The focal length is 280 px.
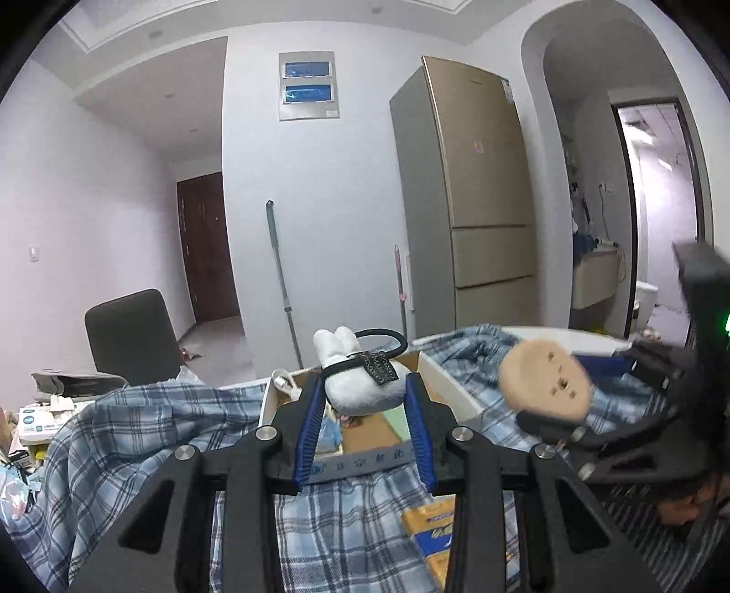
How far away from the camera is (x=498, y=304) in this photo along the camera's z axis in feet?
3.923

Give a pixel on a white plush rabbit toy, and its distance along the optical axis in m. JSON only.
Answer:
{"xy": [361, 388], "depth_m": 0.107}

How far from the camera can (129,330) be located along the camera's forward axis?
0.729 meters

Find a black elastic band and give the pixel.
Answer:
(382, 340)

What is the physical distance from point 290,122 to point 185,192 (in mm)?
3083

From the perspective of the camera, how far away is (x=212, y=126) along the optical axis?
7.599ft

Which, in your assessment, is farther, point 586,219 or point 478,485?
point 586,219

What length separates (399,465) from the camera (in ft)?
0.847

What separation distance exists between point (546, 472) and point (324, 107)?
1668 millimetres

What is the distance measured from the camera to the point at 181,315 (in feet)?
10.353

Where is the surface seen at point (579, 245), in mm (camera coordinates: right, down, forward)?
(1420, -418, 1425)

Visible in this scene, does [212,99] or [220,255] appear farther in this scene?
[220,255]

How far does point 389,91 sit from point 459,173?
831 mm

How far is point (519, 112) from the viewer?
4.012 ft

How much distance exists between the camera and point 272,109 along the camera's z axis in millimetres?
1167

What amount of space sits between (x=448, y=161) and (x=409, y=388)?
1.125 meters

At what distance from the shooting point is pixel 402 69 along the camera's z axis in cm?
127.6

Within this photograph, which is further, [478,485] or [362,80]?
[362,80]

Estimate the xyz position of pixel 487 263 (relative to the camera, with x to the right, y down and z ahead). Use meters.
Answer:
(0.537, -0.193, 1.131)
